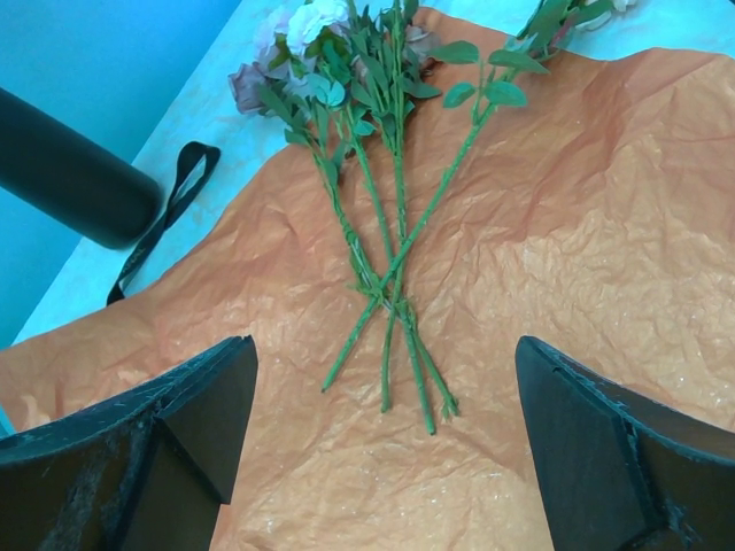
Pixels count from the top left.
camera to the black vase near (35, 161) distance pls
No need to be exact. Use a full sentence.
From where the picture was taken, the black vase near (35, 161) is about 0.51 m away.
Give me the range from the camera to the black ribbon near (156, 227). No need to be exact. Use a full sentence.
The black ribbon near (156, 227) lies at roughly 0.58 m from the camera.
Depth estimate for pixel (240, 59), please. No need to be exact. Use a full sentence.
From the lens, pixel (240, 59) is about 0.67 m away.
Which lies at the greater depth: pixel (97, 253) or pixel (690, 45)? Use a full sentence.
Of pixel (97, 253) and pixel (690, 45), the one sitting further away is pixel (97, 253).
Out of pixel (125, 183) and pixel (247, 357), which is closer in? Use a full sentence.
Comparing pixel (125, 183) with pixel (247, 357), the nearer to the camera is pixel (247, 357).
